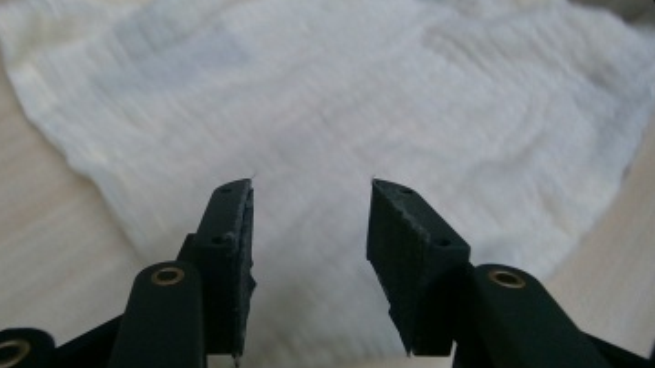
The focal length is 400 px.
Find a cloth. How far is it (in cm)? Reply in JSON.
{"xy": [429, 79], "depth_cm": 20.2}
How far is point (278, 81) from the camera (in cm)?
19.4
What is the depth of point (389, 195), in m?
0.095
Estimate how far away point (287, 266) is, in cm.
14.9
